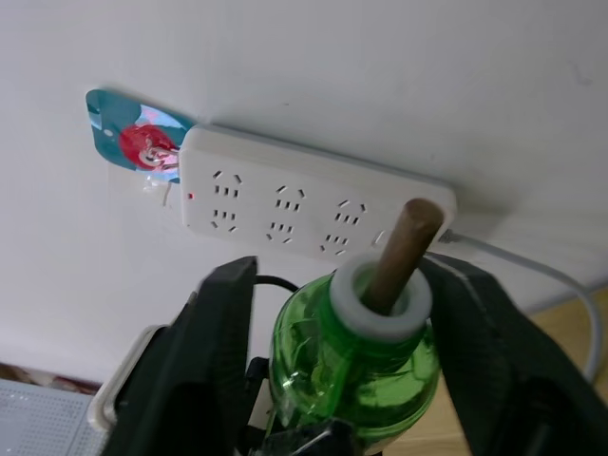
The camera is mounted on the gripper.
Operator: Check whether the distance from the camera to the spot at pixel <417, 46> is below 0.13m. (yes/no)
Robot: no
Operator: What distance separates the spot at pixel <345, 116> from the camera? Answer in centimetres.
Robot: I'd estimate 23.6cm.
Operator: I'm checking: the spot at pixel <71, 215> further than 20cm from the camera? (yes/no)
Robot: yes
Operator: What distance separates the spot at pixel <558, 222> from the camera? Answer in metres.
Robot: Estimated at 0.283m.
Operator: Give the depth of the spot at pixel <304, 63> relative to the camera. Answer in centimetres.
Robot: Roughly 21.4cm from the viewpoint.
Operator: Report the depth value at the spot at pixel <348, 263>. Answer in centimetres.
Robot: It's roughly 8.6cm from the lens.
